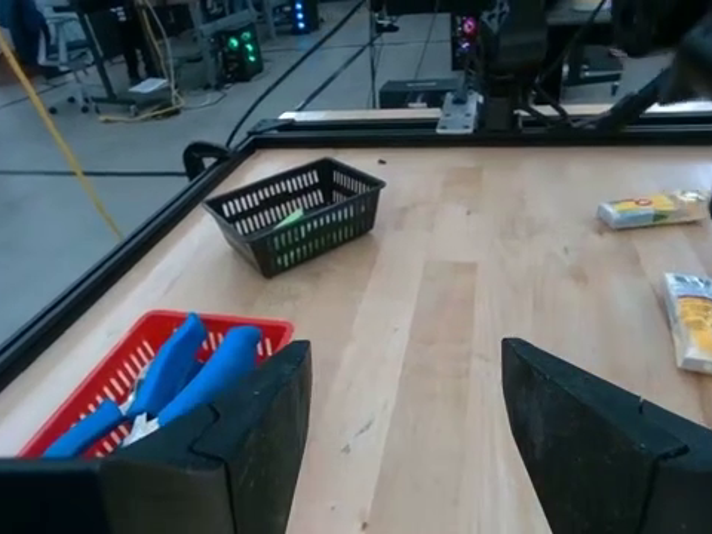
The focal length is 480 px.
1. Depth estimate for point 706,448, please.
0.059 meters
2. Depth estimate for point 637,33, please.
0.332 meters
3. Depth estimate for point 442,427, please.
0.302 meters
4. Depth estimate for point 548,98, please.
0.666 meters
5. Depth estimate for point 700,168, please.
0.547 meters
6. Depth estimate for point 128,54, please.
4.135 meters
